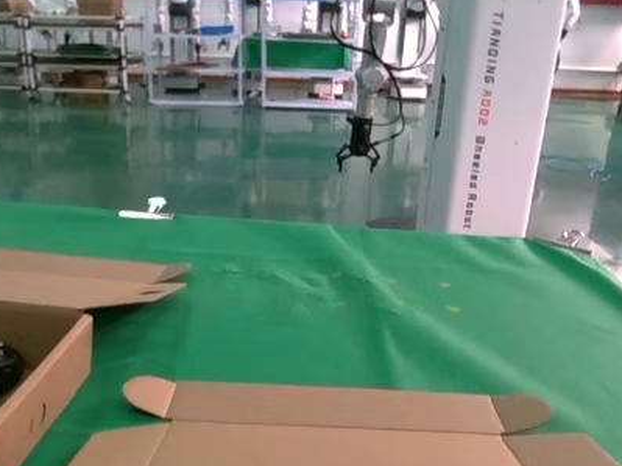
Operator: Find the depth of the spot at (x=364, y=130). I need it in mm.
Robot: 1948 mm
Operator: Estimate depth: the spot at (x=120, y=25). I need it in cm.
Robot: 457.2 cm
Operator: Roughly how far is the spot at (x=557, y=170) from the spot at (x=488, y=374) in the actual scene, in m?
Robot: 3.906 m
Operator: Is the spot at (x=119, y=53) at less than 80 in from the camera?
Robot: no
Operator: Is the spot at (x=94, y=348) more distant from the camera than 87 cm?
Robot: no
